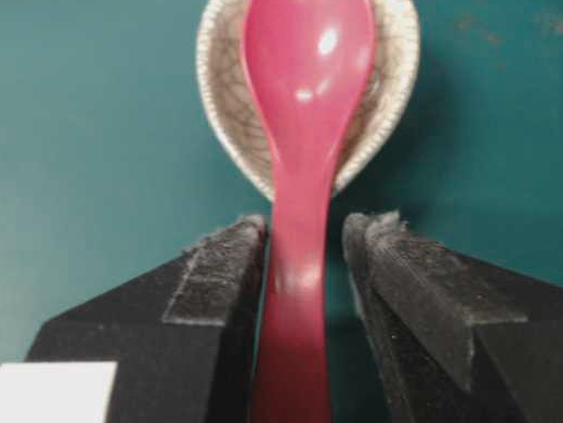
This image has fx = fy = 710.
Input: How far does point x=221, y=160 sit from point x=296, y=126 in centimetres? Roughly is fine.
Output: 3 cm.
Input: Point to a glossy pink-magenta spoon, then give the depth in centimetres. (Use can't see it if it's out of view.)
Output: x=305, y=153, 19 cm
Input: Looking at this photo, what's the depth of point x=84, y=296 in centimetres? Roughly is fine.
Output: 19 cm.
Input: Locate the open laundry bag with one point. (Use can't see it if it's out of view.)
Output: can't see it
